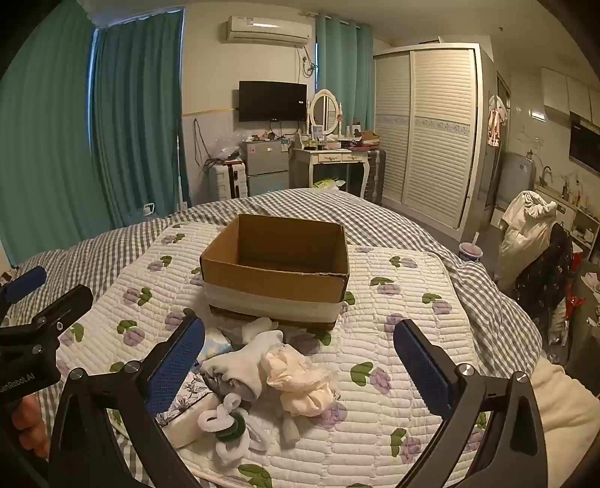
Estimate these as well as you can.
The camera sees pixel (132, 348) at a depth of 30.4 cm.
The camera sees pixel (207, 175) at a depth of 207.6 cm.
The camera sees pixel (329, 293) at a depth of 32.1 cm.
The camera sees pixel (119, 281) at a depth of 40.9 cm.
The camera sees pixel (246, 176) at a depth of 190.8 cm.
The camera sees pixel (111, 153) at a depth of 148.7 cm.
